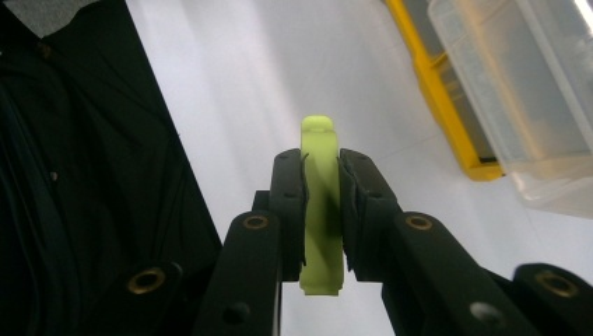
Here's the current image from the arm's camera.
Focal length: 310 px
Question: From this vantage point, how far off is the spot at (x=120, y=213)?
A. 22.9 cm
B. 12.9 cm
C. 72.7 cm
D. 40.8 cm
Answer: D.

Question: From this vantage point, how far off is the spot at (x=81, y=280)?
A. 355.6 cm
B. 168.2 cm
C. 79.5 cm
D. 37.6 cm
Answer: D.

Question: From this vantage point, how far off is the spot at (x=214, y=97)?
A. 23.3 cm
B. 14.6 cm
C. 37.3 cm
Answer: C.

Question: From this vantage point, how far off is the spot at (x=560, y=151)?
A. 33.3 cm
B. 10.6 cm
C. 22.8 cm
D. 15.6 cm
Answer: C.

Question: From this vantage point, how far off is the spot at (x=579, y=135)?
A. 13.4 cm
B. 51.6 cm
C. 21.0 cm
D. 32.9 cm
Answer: C.

